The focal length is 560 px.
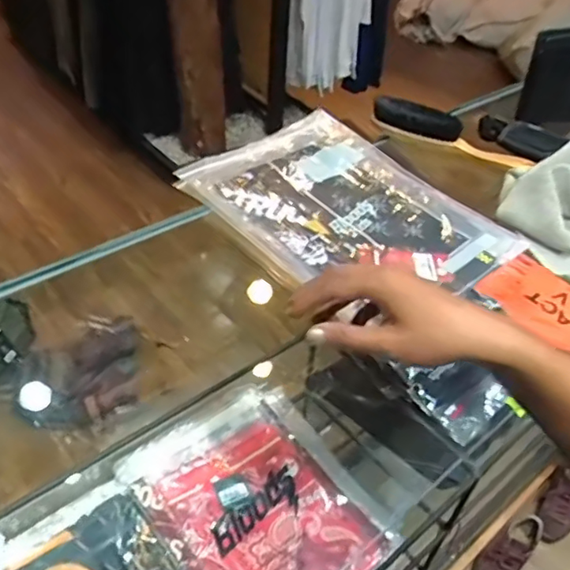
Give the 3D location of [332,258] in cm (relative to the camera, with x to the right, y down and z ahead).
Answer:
(5.0, -2.7, 58.4)

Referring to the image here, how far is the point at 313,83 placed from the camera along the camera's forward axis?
9.019ft

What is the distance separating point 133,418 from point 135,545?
978 mm

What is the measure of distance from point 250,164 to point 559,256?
37.8 cm

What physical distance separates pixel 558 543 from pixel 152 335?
1393mm

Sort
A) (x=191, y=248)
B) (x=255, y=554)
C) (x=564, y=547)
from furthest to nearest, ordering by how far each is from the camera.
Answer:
(x=191, y=248) → (x=564, y=547) → (x=255, y=554)

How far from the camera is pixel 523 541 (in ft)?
4.771

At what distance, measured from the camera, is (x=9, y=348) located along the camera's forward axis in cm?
178.5

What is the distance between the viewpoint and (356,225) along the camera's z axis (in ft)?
2.094

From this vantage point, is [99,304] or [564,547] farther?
[99,304]

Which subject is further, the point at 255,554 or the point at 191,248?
the point at 191,248

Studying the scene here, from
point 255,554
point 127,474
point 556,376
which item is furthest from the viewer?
point 127,474

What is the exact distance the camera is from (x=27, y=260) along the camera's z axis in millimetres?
2173

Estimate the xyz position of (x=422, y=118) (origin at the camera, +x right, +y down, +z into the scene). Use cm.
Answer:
(18.7, -22.5, 76.6)

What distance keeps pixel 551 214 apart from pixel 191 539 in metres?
0.608

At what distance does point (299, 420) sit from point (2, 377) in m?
1.224

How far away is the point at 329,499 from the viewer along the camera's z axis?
79.6cm

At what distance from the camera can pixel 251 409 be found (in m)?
0.889

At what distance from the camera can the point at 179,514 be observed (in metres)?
0.758

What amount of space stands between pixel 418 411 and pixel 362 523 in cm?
17.6

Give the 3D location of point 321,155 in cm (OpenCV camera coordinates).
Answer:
(4.7, -16.3, 71.8)

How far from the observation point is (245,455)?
2.703ft

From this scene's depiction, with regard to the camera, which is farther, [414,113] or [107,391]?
[107,391]
